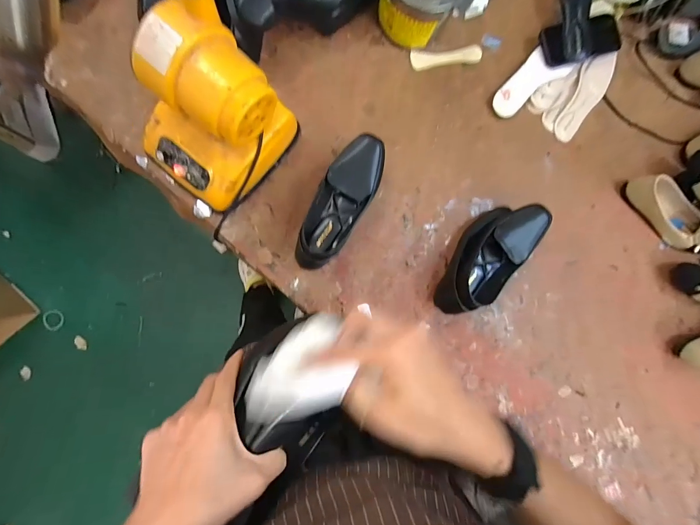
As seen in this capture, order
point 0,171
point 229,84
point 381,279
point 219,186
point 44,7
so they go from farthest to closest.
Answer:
point 0,171 > point 381,279 > point 219,186 > point 229,84 > point 44,7

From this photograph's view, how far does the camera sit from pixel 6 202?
3.911 ft

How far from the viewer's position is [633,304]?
0.687 m

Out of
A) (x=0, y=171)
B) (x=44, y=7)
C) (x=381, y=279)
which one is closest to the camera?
(x=44, y=7)

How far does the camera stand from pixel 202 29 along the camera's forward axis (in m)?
0.403

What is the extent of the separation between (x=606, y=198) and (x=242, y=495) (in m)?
0.815

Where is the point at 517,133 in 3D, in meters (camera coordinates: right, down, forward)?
(0.333, -0.257, 0.663)

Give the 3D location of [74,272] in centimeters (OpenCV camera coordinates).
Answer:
(-98.7, 3.7, 119.6)

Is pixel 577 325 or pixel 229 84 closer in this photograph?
pixel 229 84

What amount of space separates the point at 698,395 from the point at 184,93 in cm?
110.6

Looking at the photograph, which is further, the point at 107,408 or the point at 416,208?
the point at 107,408

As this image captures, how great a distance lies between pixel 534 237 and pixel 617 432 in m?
0.449

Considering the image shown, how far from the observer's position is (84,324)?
3.919ft

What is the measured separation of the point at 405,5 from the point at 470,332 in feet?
1.946

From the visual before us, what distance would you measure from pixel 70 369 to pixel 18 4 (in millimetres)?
1350

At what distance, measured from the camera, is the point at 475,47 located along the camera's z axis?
65.5 centimetres

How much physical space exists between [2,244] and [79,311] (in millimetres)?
349

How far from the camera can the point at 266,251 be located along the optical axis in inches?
23.40

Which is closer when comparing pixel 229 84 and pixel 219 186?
pixel 229 84

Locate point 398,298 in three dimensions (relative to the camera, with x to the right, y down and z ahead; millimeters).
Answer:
(90, 69, 628)

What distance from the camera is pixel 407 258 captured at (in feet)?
2.075

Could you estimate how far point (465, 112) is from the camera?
653 mm

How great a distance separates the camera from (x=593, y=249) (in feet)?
2.267
